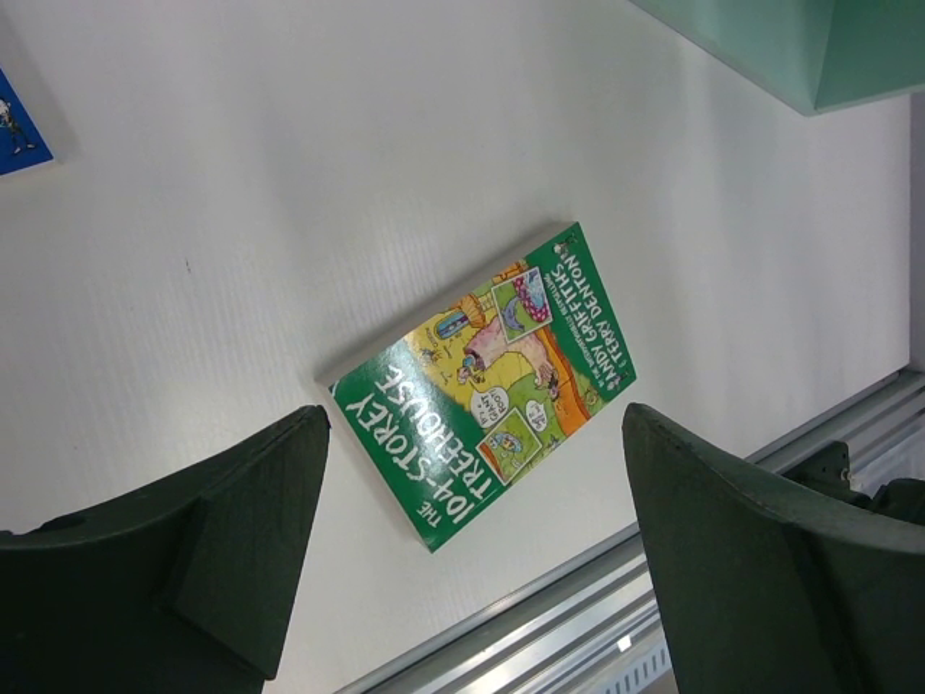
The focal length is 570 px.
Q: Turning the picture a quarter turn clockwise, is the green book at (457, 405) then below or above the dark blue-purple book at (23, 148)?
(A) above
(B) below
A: B
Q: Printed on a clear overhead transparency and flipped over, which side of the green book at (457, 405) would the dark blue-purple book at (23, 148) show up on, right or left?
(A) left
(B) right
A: B
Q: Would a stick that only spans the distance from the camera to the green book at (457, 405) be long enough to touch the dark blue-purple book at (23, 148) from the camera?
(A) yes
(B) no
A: A
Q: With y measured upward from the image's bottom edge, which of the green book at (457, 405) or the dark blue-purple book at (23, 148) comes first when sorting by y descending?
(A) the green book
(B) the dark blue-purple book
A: B
